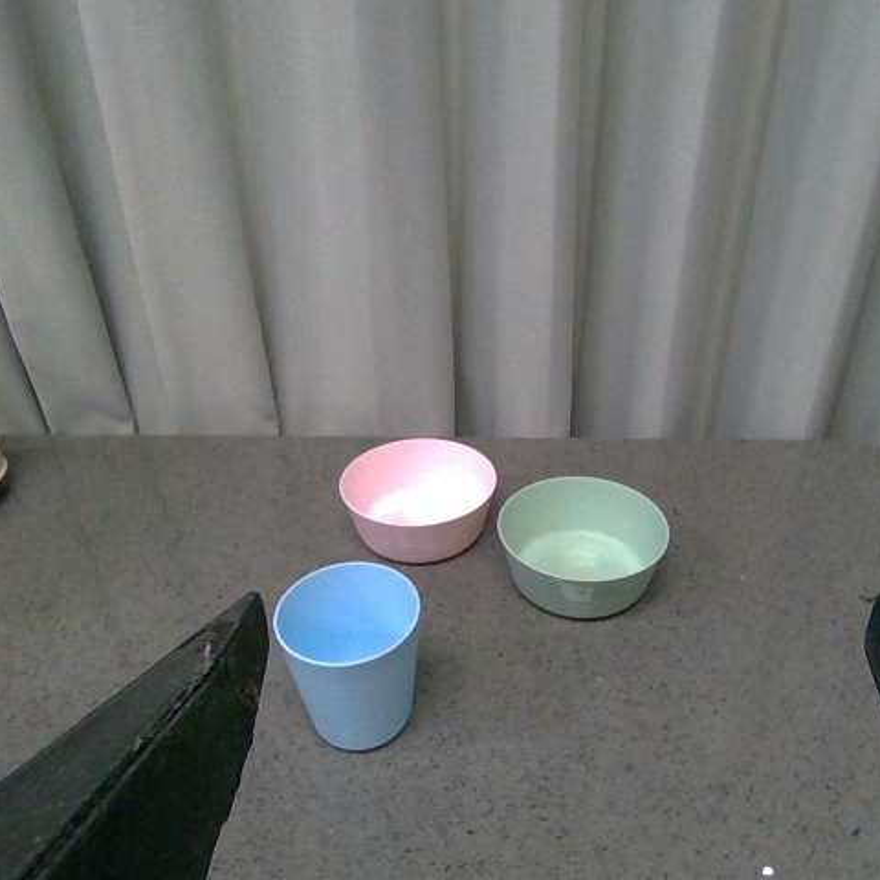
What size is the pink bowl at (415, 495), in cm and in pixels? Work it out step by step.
Physical span ≈ 11.3 cm
Opposite edges: (343, 500), (488, 500)
Apparent span = 488 - 343 = 145 px
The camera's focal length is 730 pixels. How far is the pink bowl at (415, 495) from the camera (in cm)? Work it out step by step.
Depth = focal length * physical span / apparent span = 730 * 11.3 / 145 = 56.9 cm
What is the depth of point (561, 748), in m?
0.41
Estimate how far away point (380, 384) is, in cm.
69.1
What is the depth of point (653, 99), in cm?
58.8
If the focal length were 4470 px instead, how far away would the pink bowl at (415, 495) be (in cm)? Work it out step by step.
Depth = focal length * physical span / apparent span = 4470 * 11.3 / 145 = 348.4 cm
